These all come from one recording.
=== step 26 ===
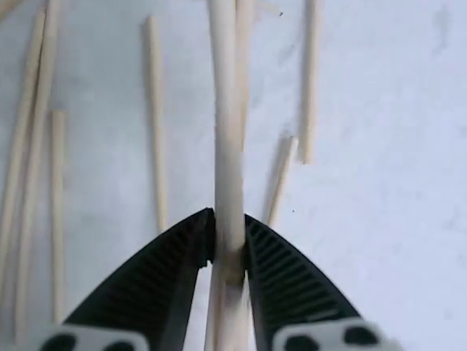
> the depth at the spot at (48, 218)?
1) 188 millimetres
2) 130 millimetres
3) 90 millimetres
1
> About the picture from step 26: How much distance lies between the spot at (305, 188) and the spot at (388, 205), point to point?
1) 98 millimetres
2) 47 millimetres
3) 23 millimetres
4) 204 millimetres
2
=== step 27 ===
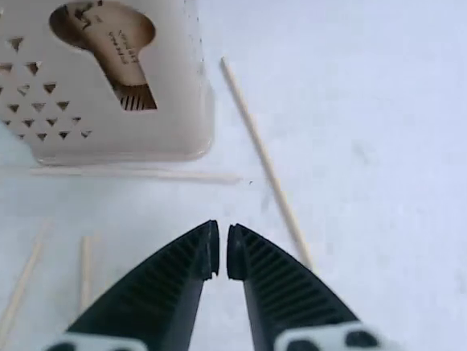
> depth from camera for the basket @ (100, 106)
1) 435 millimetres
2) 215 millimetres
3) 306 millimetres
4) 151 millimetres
2
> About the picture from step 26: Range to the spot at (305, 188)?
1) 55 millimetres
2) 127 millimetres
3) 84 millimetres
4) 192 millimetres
4
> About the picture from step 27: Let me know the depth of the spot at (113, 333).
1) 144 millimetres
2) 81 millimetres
2
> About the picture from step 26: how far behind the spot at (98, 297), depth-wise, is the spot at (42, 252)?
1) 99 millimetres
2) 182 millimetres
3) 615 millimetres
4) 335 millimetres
1
